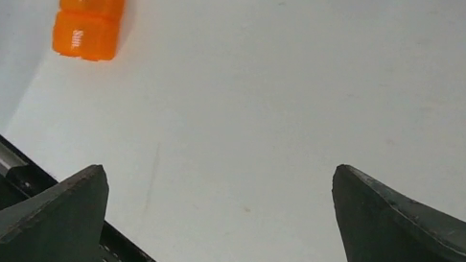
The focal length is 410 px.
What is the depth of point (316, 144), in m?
0.262
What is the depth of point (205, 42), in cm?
28.1
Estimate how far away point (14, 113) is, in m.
0.324
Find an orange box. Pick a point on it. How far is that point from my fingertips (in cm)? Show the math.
Where the fingertips would meet: pixel (219, 176), depth: about 14.9 cm
Orange box: pixel (86, 35), depth: about 27.9 cm
Forward = object depth - fingertip depth = 27.9 - 14.9 = 13.0 cm
Right of the fingertips: about -9.1 cm
Down from the fingertips: about -8.0 cm
Distance = sqrt(forward^2 + right^2 + down^2) = sqrt(13.0^2 + (-9.1)^2 + (-8.0)^2) = 17.8 cm
